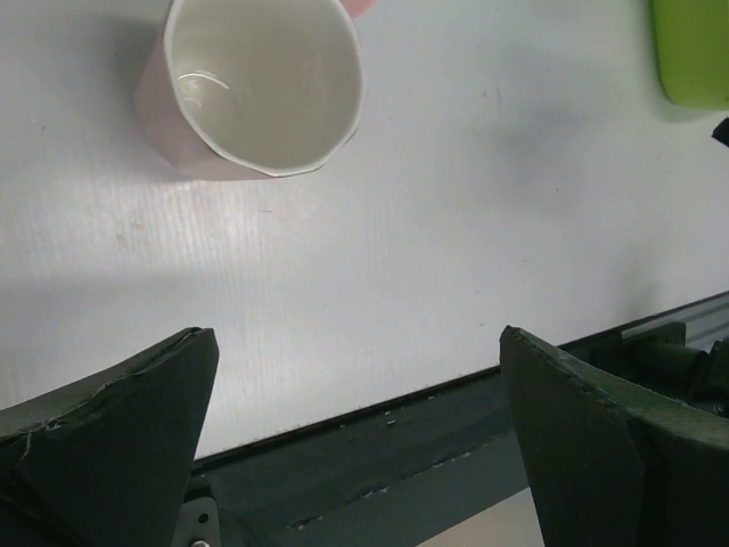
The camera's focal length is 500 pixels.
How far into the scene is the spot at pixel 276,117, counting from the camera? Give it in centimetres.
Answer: 25.5 cm.
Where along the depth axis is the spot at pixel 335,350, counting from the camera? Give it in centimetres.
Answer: 34.9 cm.
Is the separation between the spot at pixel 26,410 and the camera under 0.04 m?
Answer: No.
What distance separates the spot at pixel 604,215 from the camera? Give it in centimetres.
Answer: 51.0 cm.
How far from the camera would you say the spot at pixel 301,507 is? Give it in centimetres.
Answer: 34.9 cm.
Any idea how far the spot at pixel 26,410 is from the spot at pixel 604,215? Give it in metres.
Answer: 0.531 m.
